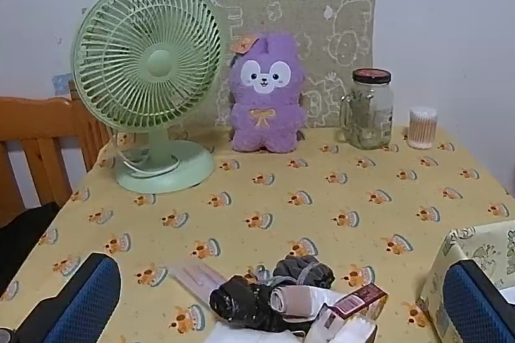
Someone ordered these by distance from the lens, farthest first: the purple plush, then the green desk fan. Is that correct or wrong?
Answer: correct
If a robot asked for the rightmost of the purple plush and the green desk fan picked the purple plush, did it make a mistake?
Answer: no
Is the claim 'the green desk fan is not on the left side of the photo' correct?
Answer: no
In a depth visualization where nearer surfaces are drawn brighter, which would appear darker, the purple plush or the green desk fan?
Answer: the purple plush
